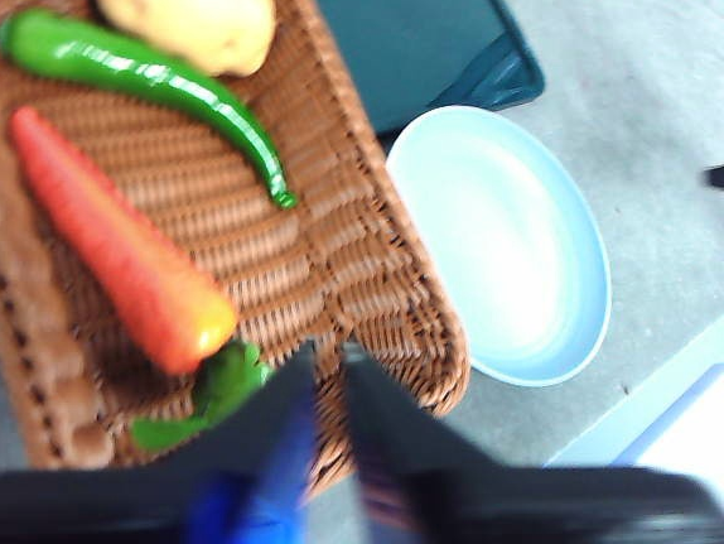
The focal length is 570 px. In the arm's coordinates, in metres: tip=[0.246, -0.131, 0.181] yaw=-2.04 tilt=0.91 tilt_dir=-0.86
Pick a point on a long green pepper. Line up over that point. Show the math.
Long green pepper: at (157, 76)
Spot straight below the gripper: (166, 459)
Offset right in the image ≈ -0.035 m
Offset up in the image ≈ 0.176 m
Image right, in the arm's axes = (cos(yaw), sin(yaw)) = (cos(-2.04), sin(-2.04)) = (-0.452, -0.892)
Image up, in the arm's axes = (-sin(yaw), cos(yaw)) = (0.892, -0.452)
Move = offset right × image right + offset up × image up = -0.035 × (-0.452, -0.892) + 0.176 × (0.892, -0.452) = (0.173, -0.048) m
Goal = tip + move = (0.246, -0.131) + (0.173, -0.048) = (0.419, -0.179) m
Distance to move = √(0.173² + (-0.048)²) = 0.180 m
Lined up to begin with (within 0.02 m)? 0.180 ≥ 0.02, so no
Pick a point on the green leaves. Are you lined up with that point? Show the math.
Green leaves: at (213, 386)
Spot straight below the gripper: (166, 459)
Offset right in the image ≈ 0.007 m
Offset up in the image ≈ 0.024 m
Image right, in the arm's axes = (cos(yaw), sin(yaw)) = (cos(-2.04), sin(-2.04)) = (-0.452, -0.892)
Image up, in the arm's axes = (-sin(yaw), cos(yaw)) = (0.892, -0.452)
Move = offset right × image right + offset up × image up = 0.007 × (-0.452, -0.892) + 0.024 × (0.892, -0.452) = (0.018, -0.017) m
Goal = tip + move = (0.246, -0.131) + (0.018, -0.017) = (0.264, -0.148) m
Distance to move = √(0.018² + (-0.017)²) = 0.025 m
Lined up (within 0.02 m)? 0.025 ≥ 0.02, so no
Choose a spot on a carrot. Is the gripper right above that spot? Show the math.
Carrot: at (120, 241)
Spot straight below the gripper: (166, 459)
Offset right in the image ≈ -0.038 m
Offset up in the image ≈ 0.080 m
Image right, in the arm's axes = (cos(yaw), sin(yaw)) = (cos(-2.04), sin(-2.04)) = (-0.452, -0.892)
Image up, in the arm's axes = (-sin(yaw), cos(yaw)) = (0.892, -0.452)
Move = offset right × image right + offset up × image up = -0.038 × (-0.452, -0.892) + 0.080 × (0.892, -0.452) = (0.089, -0.002) m
Goal = tip + move = (0.246, -0.131) + (0.089, -0.002) = (0.335, -0.133) m
Distance to move = √(0.089² + (-0.002)²) = 0.089 m
Lined up (within 0.02 m)? 0.089 ≥ 0.02, so no
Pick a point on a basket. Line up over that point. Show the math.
Basket: at (402, 306)
Spot straight below the gripper: (166, 459)
Offset right in the image ≈ 0.102 m
Offset up in the image ≈ 0.074 m
Image right, in the arm's axes = (cos(yaw), sin(yaw)) = (cos(-2.04), sin(-2.04)) = (-0.452, -0.892)
Image up, in the arm's axes = (-sin(yaw), cos(yaw)) = (0.892, -0.452)
Move = offset right × image right + offset up × image up = 0.102 × (-0.452, -0.892) + 0.074 × (0.892, -0.452) = (0.020, -0.124) m
Goal = tip + move = (0.246, -0.131) + (0.020, -0.124) = (0.266, -0.255) m
Distance to move = √(0.020² + (-0.124)²) = 0.126 m
Lined up to begin with (within 0.02 m)? 0.126 ≥ 0.02, so no
